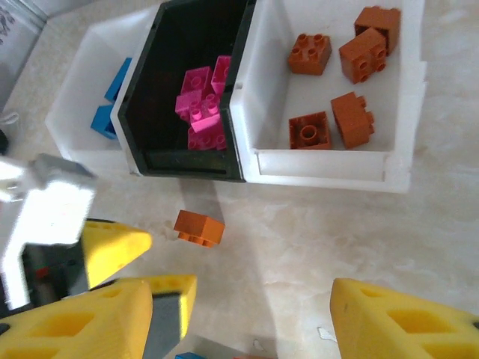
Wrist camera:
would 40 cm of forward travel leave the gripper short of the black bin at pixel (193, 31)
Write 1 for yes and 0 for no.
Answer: 0
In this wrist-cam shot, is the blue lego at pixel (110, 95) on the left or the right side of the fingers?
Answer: Left, no doubt.
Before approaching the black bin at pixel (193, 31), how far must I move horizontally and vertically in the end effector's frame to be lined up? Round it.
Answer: The sideways and vertical offset from the gripper's axis to the black bin at pixel (193, 31) is 5 cm to the left and 8 cm up.
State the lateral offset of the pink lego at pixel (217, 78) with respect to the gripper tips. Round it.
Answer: My estimate is 2 cm to the left.
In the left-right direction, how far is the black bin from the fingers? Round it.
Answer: 5 cm to the left, roughly.
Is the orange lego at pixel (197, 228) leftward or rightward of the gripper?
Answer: Should be left.
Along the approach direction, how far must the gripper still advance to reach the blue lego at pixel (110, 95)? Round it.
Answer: Close to 32 cm.
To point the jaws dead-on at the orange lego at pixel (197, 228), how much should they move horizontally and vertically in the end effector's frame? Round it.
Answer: The gripper should go 4 cm to the left and 7 cm down.
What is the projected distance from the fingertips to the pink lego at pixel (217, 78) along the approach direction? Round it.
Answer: It's 22 cm.
